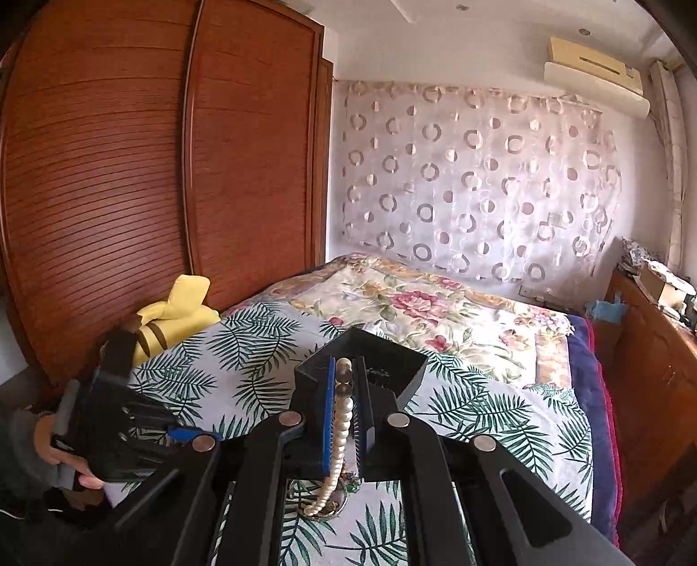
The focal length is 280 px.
(1) Checking: how far is point [325, 303] from my camera right now? Give it in millimetres. No need to be exact. Answer in a sentence.
Solution: Its depth is about 1119 millimetres.
(2) What's the range from the camera to point [412, 80]? Give it in millimetres. No need to be exact. Tell me briefly.
Solution: About 1727 millimetres.
(3) Checking: how far is point [543, 119] from my camera right now? Give it in millimetres. No need to be exact. Answer in a sentence.
Solution: Point [543, 119] sits about 1337 millimetres away.
